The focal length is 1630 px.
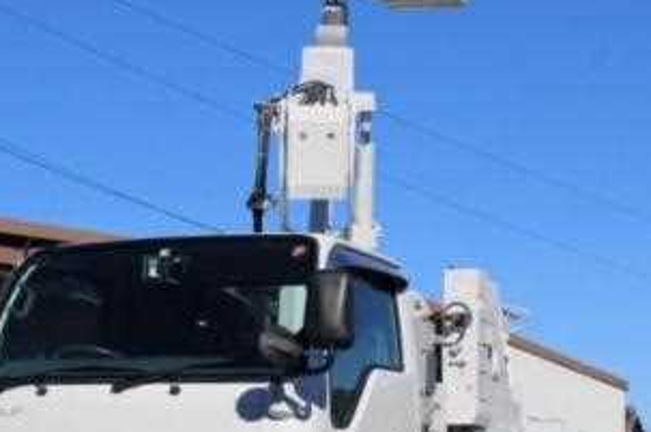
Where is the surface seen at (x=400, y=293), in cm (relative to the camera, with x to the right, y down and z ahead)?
(45, 46, 970)

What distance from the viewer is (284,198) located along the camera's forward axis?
38.0 ft

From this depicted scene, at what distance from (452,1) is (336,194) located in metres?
2.34

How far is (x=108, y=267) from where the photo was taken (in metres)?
8.93

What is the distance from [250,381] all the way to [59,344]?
1.23m

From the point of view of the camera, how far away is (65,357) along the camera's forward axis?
860 centimetres

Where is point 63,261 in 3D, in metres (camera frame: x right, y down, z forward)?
(-1.47, 0.25, 9.09)

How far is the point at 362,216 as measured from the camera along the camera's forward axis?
11.6 metres

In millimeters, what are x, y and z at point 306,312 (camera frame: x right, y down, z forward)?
(-97, 484, 8136)

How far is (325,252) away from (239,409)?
1.16 m

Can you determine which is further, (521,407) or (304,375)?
(521,407)

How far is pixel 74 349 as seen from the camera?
28.3ft

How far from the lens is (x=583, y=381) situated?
143 ft

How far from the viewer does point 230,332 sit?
27.7 ft

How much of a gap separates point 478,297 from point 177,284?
9.58ft

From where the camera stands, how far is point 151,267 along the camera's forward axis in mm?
8813

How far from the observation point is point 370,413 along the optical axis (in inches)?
343

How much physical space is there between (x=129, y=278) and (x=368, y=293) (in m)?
1.36

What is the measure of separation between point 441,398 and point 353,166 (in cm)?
216

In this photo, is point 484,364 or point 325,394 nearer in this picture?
point 325,394

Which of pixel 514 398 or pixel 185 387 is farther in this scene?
pixel 514 398
